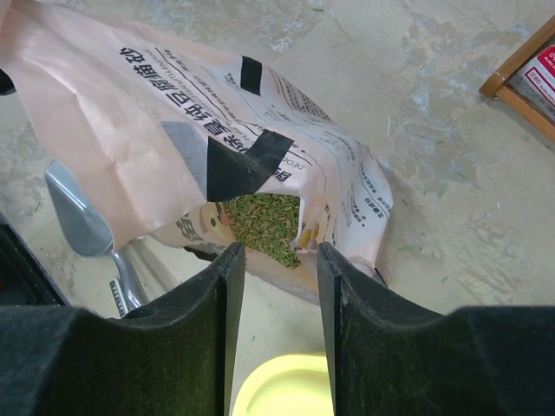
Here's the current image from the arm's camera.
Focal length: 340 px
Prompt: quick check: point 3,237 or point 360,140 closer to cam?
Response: Point 360,140.

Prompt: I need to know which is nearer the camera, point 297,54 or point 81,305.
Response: Point 297,54.

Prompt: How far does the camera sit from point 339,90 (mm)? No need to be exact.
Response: 349 mm.

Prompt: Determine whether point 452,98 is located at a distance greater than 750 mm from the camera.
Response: No.

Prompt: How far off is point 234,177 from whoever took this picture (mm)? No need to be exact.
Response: 150 mm.

